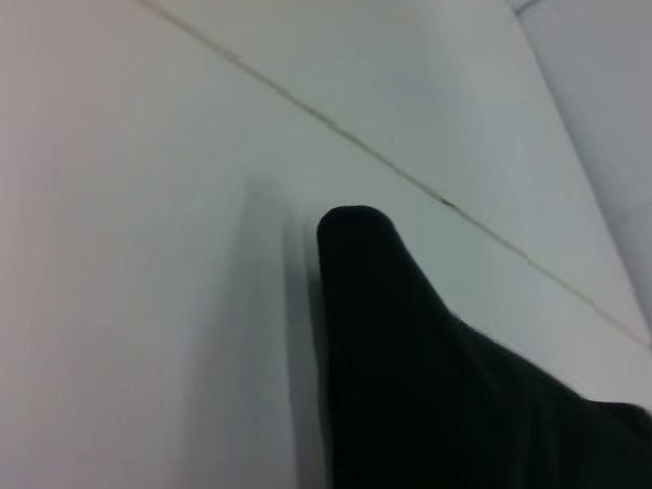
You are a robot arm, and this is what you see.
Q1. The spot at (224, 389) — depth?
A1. approx. 19.9 centimeters

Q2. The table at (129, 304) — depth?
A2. approx. 18.6 centimeters

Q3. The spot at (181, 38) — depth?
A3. approx. 27.0 centimeters

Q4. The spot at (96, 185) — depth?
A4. approx. 19.7 centimeters

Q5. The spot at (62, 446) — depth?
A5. approx. 15.3 centimeters

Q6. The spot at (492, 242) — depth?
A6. approx. 45.1 centimeters

